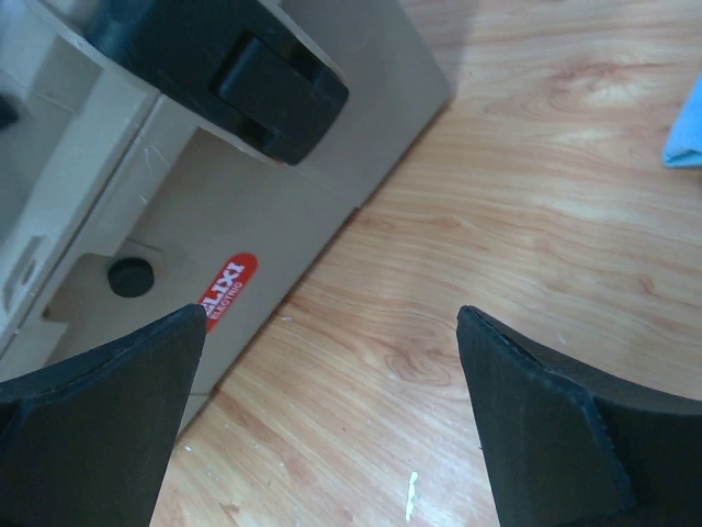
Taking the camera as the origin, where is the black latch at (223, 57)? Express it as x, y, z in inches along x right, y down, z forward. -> -2.0, -3.2, 6.7
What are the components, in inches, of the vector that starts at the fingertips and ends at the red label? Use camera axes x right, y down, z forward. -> -2.6, -0.5, 5.4
